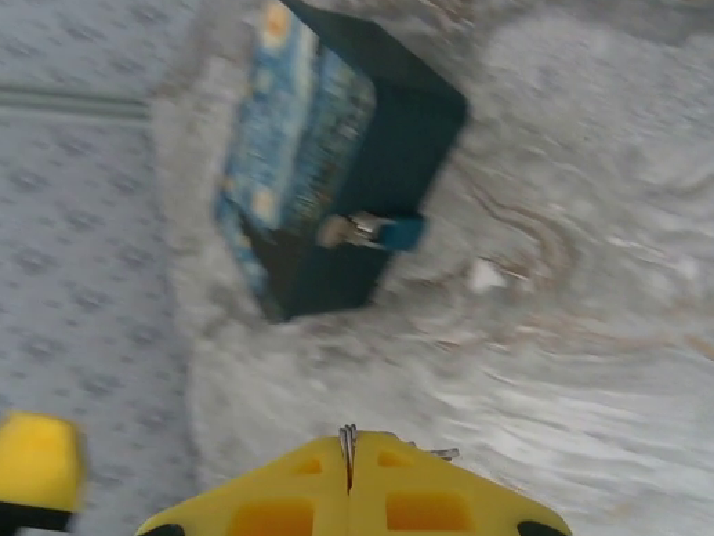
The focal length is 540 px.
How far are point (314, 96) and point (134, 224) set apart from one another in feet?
1.939

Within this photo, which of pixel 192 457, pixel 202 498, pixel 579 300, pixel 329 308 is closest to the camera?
pixel 202 498

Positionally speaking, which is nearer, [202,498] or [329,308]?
[202,498]

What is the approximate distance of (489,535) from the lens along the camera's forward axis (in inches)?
2.42

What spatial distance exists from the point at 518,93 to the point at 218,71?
397 millimetres

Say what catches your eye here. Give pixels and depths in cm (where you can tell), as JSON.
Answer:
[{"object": "key", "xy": [345, 439]}, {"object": "box", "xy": [314, 155], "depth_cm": 29.7}, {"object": "padlock", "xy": [372, 230], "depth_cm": 32.1}]

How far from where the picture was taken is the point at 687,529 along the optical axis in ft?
0.742

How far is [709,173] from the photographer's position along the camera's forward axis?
21.1 cm

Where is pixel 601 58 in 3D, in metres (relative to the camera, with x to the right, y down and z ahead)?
(0.110, -0.094, 0.242)

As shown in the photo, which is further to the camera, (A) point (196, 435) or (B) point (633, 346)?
(A) point (196, 435)

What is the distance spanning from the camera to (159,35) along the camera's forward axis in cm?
70.0

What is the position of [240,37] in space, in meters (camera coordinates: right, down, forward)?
(-0.116, -0.230, 0.530)

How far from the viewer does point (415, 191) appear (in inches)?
12.65

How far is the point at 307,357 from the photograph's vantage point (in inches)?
18.17

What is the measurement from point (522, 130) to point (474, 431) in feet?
0.560

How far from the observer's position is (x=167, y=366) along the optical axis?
76.9 centimetres

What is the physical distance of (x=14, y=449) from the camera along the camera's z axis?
23.3cm

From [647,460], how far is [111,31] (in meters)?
0.732
